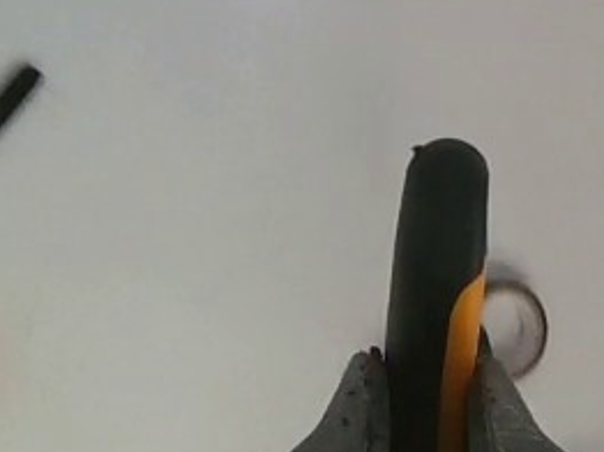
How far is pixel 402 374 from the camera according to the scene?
0.428 feet

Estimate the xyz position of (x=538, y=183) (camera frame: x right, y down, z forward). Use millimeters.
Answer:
(105, -19, 389)

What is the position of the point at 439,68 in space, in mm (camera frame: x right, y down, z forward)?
(58, -66, 374)

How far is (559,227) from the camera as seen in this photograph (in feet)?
1.285

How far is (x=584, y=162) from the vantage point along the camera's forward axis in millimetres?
400

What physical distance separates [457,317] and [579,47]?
1.016 ft

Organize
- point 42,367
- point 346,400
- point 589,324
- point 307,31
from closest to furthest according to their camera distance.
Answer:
1. point 346,400
2. point 42,367
3. point 307,31
4. point 589,324

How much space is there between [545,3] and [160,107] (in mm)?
181

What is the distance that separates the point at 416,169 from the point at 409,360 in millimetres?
28

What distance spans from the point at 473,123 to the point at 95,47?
0.502ft

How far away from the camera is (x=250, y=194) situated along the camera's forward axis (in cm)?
34.1

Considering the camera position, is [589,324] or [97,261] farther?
[589,324]

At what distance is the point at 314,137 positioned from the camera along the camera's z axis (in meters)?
0.352

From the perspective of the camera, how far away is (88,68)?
32.3 cm

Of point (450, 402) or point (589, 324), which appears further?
point (589, 324)

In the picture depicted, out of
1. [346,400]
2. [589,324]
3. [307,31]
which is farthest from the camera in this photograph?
[589,324]

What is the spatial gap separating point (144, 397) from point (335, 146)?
11.8 centimetres

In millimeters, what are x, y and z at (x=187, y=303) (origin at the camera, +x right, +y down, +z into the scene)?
(-39, 28, 330)

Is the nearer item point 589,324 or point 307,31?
point 307,31

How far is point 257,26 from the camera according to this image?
0.346 metres

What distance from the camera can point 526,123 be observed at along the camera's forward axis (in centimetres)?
38.9

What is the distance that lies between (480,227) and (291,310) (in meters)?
0.221

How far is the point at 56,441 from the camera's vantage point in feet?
1.018
